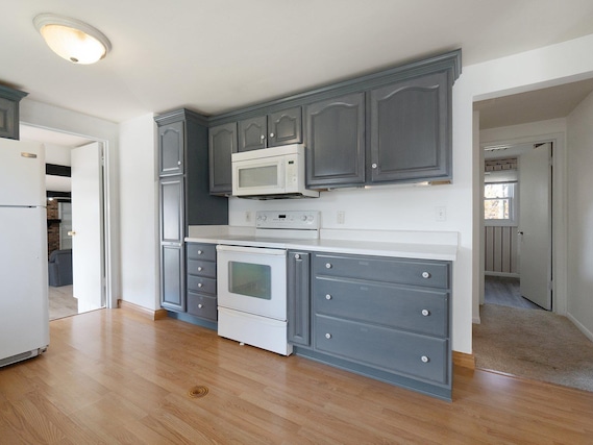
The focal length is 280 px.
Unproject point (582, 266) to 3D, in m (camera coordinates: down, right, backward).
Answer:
(0.44, 2.91, -2.87)

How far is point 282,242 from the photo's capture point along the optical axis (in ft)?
7.76

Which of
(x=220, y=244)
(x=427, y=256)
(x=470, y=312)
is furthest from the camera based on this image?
(x=220, y=244)

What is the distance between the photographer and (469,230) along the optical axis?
6.87 ft

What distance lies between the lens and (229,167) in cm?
295

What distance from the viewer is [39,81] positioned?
7.90ft

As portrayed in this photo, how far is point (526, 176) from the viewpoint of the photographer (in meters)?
3.90

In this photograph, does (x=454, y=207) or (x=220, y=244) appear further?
(x=220, y=244)

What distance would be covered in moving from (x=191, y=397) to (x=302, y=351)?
88 cm

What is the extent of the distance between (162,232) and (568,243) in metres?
4.57

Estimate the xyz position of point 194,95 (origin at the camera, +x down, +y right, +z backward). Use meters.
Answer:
(-1.19, -0.95, -2.65)

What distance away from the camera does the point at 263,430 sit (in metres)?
1.51

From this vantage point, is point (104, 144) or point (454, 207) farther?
point (104, 144)

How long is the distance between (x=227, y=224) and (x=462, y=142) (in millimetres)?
2524

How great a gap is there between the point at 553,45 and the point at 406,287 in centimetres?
186

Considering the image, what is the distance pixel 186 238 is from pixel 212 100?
1.41m

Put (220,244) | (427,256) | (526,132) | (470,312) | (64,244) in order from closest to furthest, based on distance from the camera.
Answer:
(427,256) → (470,312) → (220,244) → (526,132) → (64,244)

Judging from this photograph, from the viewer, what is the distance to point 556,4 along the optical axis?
150 cm

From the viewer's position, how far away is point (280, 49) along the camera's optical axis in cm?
193

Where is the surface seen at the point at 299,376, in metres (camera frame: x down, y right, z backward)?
(1.10, 0.02, -2.02)

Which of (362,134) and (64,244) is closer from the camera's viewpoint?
(362,134)

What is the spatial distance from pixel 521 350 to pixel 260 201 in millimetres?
2771

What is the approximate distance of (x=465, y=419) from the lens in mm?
1584
